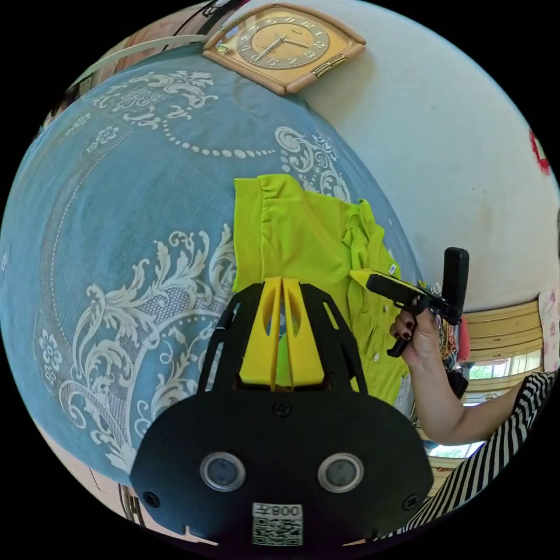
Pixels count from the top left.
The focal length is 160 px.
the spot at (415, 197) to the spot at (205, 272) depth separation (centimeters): 37
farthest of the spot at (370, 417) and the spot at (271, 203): spot at (271, 203)
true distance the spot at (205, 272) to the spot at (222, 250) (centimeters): 3
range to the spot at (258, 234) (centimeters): 20
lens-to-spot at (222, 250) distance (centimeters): 18
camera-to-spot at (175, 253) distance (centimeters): 15
